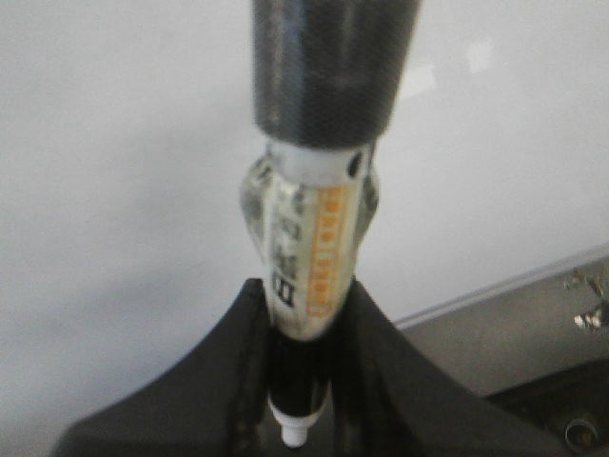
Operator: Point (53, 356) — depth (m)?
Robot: 0.294 metres
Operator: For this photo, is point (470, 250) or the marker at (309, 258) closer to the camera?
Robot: the marker at (309, 258)
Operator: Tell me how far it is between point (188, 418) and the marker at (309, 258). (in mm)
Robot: 34 millimetres
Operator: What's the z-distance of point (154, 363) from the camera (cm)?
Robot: 32.9 centimetres
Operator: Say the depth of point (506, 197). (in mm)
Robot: 291 millimetres
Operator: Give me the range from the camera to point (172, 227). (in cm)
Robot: 24.2 centimetres
